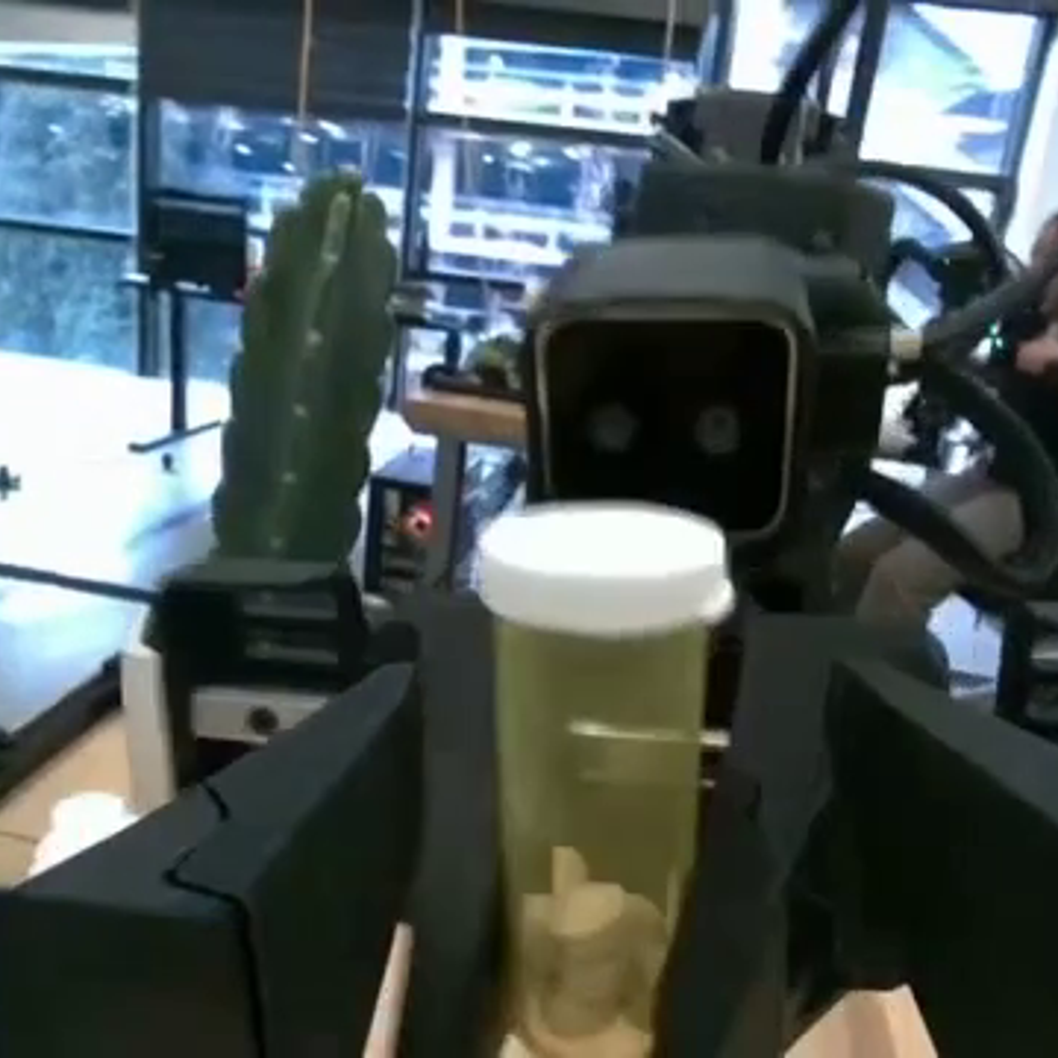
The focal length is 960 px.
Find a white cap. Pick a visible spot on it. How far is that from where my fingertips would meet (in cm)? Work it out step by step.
Where the fingertips would meet: at (623, 705), depth ~ 11.0 cm
White cap: at (606, 571), depth ~ 9.3 cm
Forward = object depth - fingertip depth = 9.3 - 11.0 = -1.7 cm
Right of the fingertips ~ -0.3 cm
Down from the fingertips ~ -1.6 cm
Distance = sqrt(forward**2 + right**2 + down**2) = sqrt((-1.7)**2 + (-0.3)**2 + (-1.6)**2) = 2.4 cm
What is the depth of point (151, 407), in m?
4.766
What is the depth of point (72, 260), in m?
4.651
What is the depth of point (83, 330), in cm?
473.0
